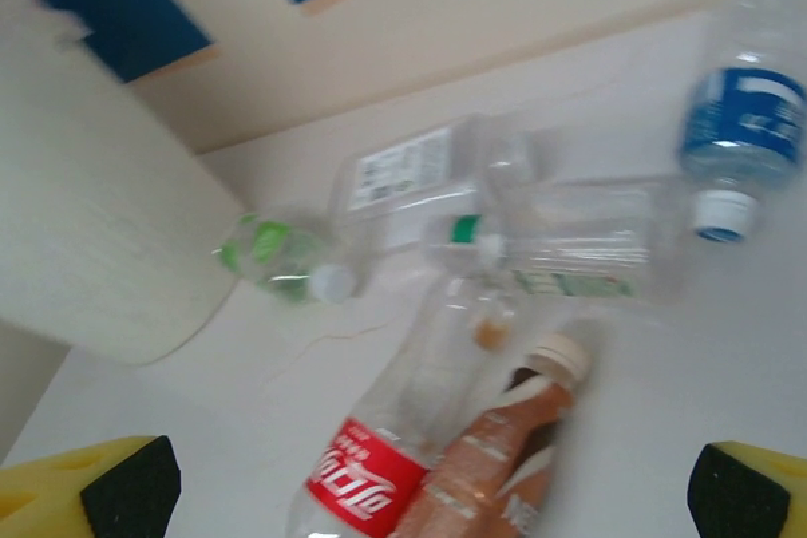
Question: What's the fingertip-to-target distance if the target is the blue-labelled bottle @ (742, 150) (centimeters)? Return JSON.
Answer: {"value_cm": 27.1}

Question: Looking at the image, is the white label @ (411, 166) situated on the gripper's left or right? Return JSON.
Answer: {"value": "left"}

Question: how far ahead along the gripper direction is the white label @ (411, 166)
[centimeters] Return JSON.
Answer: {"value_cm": 33.7}

